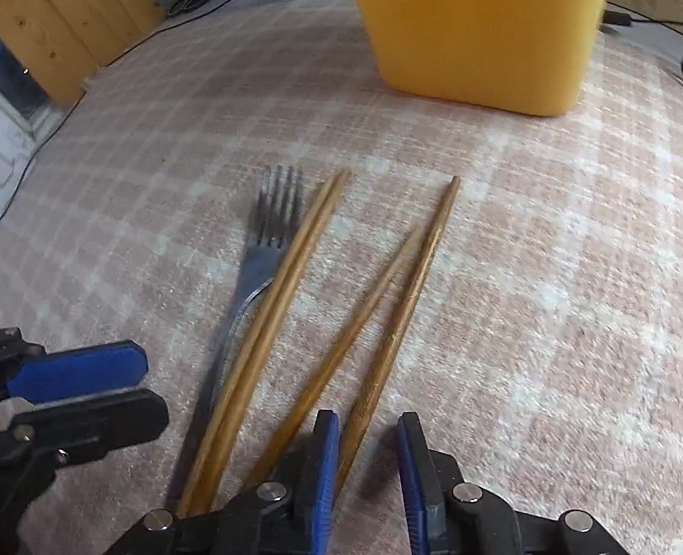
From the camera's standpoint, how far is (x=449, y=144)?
0.570 feet

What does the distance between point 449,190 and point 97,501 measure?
23.3cm

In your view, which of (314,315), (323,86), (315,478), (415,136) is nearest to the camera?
(315,478)

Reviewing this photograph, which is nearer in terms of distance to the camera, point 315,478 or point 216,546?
point 216,546

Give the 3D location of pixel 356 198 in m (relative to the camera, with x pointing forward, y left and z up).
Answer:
(0.171, -0.007, 0.037)

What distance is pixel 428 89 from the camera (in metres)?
0.19

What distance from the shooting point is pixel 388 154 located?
18.0 centimetres

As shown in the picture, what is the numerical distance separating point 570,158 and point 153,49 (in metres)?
0.50

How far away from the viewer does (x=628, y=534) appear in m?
0.08

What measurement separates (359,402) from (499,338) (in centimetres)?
5.6

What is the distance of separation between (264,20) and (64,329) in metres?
0.34

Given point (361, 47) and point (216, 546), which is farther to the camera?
point (361, 47)

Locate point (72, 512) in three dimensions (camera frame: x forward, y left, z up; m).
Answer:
(0.135, 0.154, -0.123)

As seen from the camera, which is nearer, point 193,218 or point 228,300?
point 228,300

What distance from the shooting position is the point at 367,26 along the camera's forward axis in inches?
6.65

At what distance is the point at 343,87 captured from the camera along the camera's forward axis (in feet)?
0.71

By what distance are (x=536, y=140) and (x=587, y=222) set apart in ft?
0.18

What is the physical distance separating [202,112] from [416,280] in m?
0.21

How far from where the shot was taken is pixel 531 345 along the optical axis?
12.2 cm

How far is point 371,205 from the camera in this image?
6.57 inches

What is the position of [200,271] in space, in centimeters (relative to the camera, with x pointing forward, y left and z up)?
(17.6, 7.0, 0.4)

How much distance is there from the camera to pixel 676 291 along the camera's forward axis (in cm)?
11.2

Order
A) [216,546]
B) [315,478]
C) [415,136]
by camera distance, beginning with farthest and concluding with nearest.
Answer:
1. [415,136]
2. [315,478]
3. [216,546]
